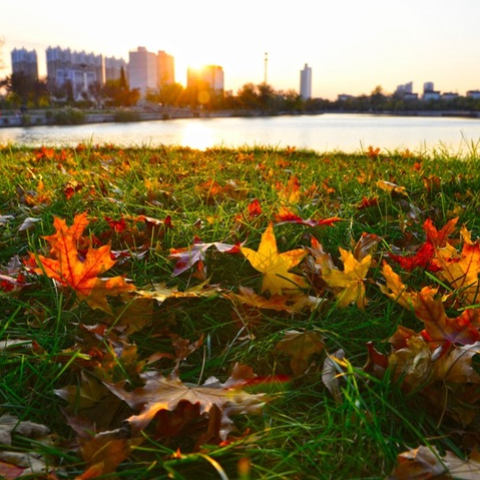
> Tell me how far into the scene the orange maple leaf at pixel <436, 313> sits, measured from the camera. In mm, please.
about 558 mm
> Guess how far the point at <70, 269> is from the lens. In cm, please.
about 58.1 cm
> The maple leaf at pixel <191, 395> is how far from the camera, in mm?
about 549 mm
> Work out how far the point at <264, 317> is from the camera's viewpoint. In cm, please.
about 58.3 cm
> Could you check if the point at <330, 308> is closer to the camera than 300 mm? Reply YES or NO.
NO
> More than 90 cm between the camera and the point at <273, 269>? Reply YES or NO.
NO
